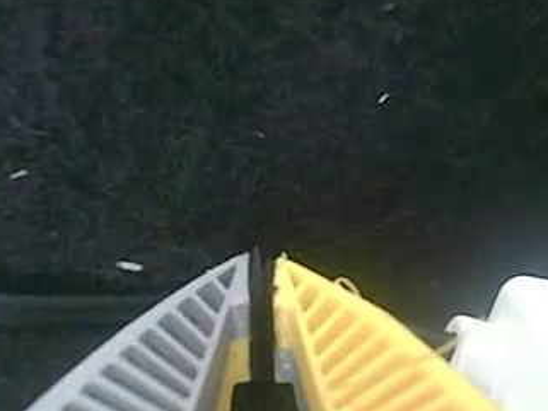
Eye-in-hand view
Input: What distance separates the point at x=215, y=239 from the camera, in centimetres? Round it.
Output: 12 centimetres.
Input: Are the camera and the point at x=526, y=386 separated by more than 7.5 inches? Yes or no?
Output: No.
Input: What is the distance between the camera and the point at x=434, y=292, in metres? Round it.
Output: 0.12 metres.
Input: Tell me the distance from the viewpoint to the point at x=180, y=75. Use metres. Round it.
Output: 0.11 metres.
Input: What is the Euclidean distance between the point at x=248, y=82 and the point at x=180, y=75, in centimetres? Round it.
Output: 1 centimetre.
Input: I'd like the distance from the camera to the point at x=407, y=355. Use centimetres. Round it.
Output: 10 centimetres.
